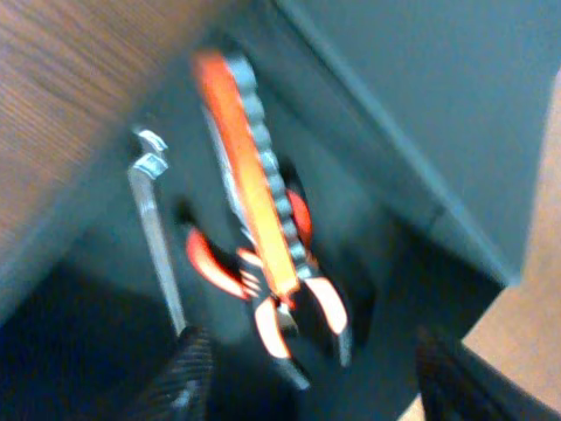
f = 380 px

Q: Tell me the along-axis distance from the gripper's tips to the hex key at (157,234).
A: 4 inches
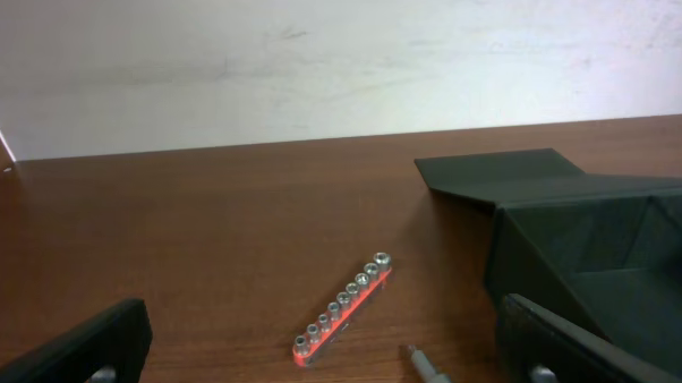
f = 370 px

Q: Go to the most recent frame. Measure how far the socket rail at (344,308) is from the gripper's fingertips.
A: 8 inches
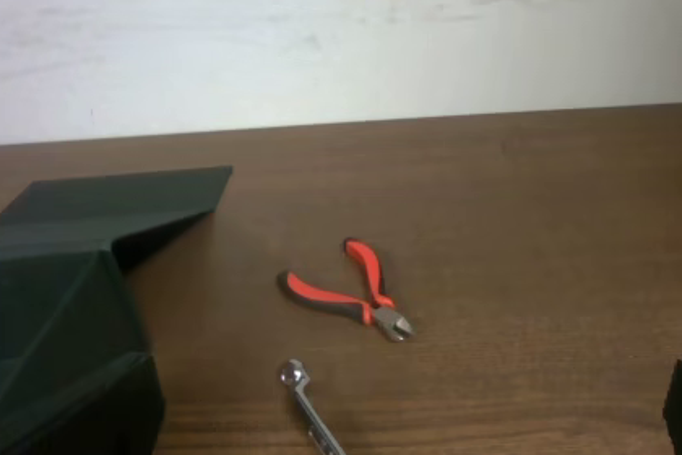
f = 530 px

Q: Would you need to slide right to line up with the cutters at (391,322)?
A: No
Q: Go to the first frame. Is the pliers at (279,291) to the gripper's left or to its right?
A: Left
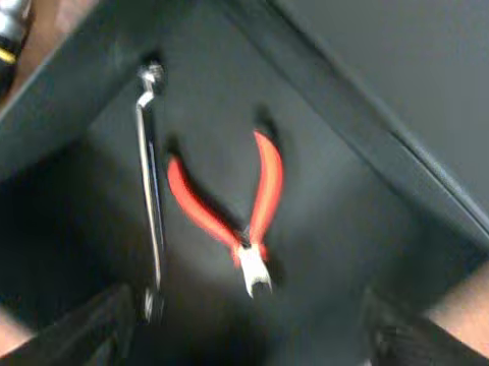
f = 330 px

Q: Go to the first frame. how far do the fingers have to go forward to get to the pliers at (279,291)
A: 3 inches
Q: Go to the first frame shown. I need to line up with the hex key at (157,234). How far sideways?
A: Left: 3 inches
